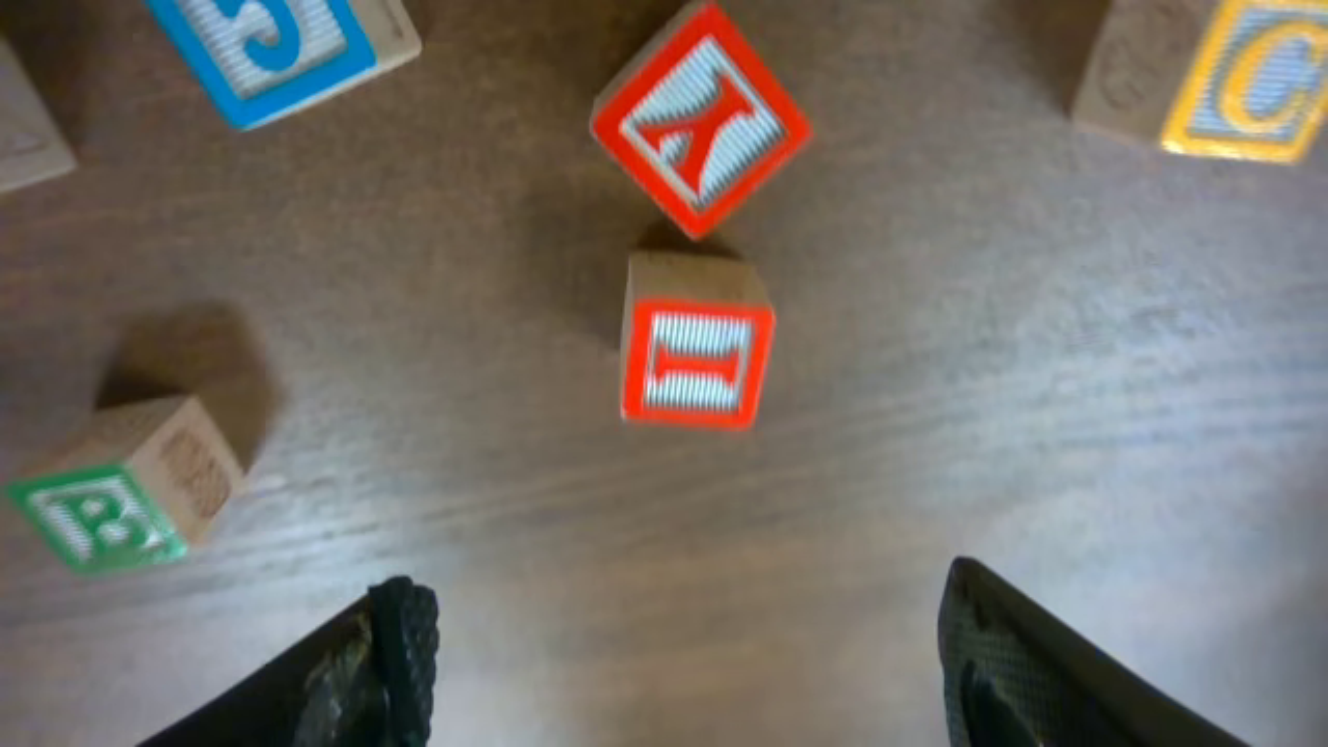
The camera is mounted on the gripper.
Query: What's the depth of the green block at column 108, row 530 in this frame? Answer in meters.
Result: approx. 0.161 m
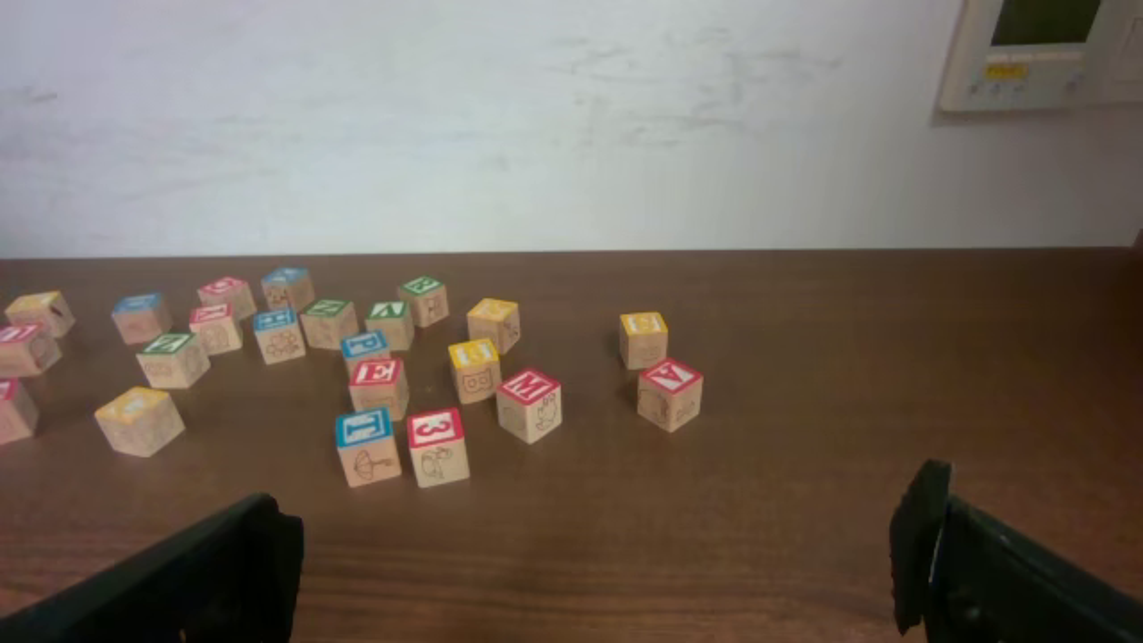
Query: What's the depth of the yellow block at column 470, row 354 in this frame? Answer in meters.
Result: approx. 0.399 m
